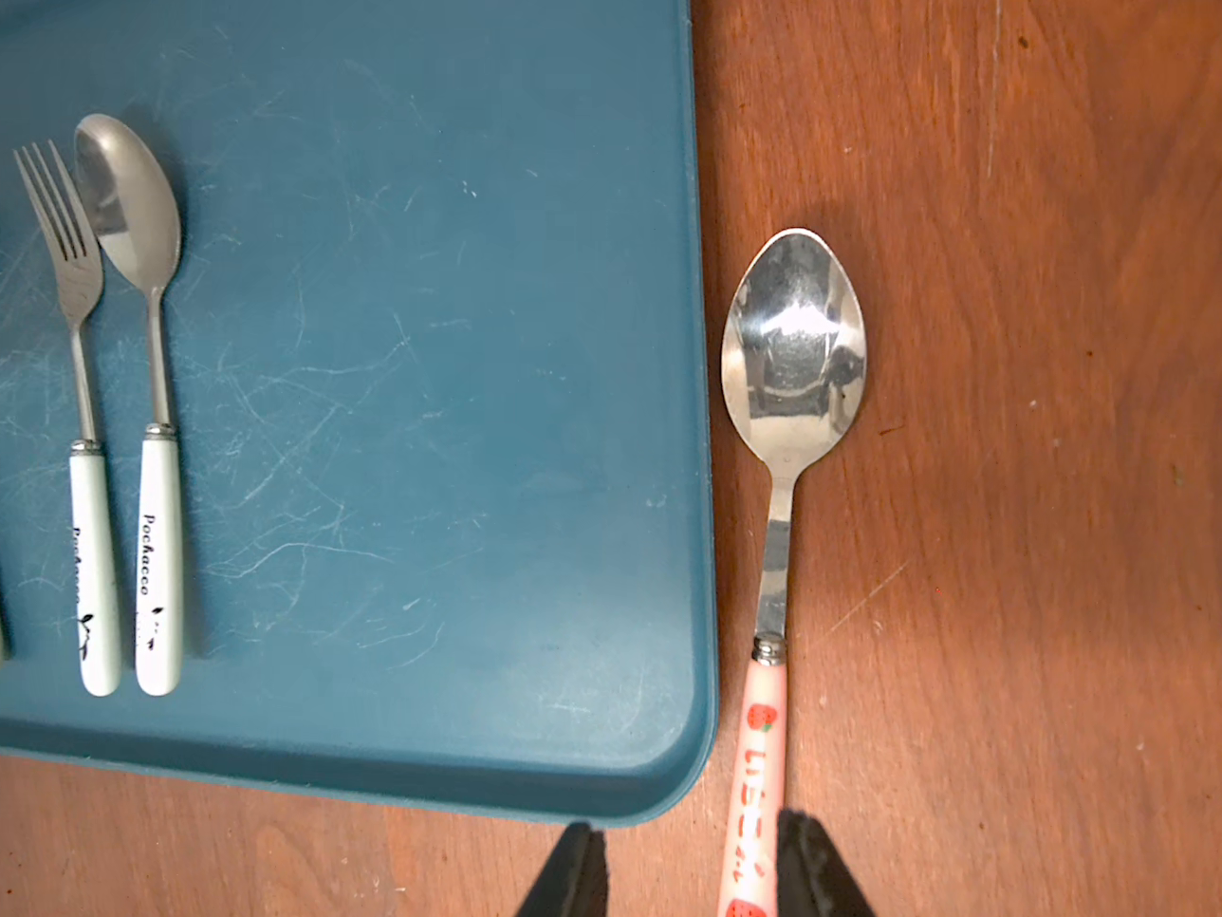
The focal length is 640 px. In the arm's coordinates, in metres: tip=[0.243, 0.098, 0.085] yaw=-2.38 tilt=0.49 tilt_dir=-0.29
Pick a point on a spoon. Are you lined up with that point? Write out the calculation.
Spoon: at (794, 343)
Where the gripper would land: (769, 709)
Error right in the image ≈ 0.006 m
Error up in the image ≈ 0.081 m
Image right, in the arm's axes = (cos(yaw), sin(yaw)) = (cos(-2.38), sin(-2.38)) = (-0.724, -0.690)
Image up, in the arm's axes = (-sin(yaw), cos(yaw)) = (0.690, -0.724)
Move = error right * image right + error up * image up = 0.006 * (-0.724, -0.690) + 0.081 * (0.690, -0.724) = (0.052, -0.063) m
New position = tip + move = (0.243, 0.098) + (0.052, -0.063) = (0.295, 0.035) m
Distance to move = sqrt(0.052^2 + (-0.063)^2) = 0.082 m
Lined up (within 0.02 m)? 0.082 >= 0.02, so no
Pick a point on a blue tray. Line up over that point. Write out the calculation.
Blue tray: at (415, 117)
Where the gripper would land: (769, 709)
Error right in the image ≈ -0.106 m
Error up in the image ≈ 0.148 m
Image right, in the arm's axes = (cos(yaw), sin(yaw)) = (cos(-2.38), sin(-2.38)) = (-0.724, -0.690)
Image up, in the arm's axes = (-sin(yaw), cos(yaw)) = (0.690, -0.724)
Move = error right * image right + error up * image up = -0.106 * (-0.724, -0.690) + 0.148 * (0.690, -0.724) = (0.179, -0.034) m
New position = tip + move = (0.243, 0.098) + (0.179, -0.034) = (0.422, 0.064) m
Distance to move = sqrt(0.179^2 + (-0.034)^2) = 0.182 m
Lined up to begin with (within 0.02 m)? 0.182 >= 0.02, so no
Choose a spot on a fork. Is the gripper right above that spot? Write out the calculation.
Fork: at (54, 196)
Where the gripper would land: (769, 709)
Error right in the image ≈ -0.254 m
Error up in the image ≈ 0.142 m
Image right, in the arm's axes = (cos(yaw), sin(yaw)) = (cos(-2.38), sin(-2.38)) = (-0.724, -0.690)
Image up, in the arm's axes = (-sin(yaw), cos(yaw)) = (0.690, -0.724)
Move = error right * image right + error up * image up = -0.254 * (-0.724, -0.690) + 0.142 * (0.690, -0.724) = (0.282, 0.072) m
New position = tip + move = (0.243, 0.098) + (0.282, 0.072) = (0.525, 0.170) m
Distance to move = sqrt(0.282^2 + 0.072^2) = 0.291 m
Lined up (within 0.02 m)? 0.291 >= 0.02, so no
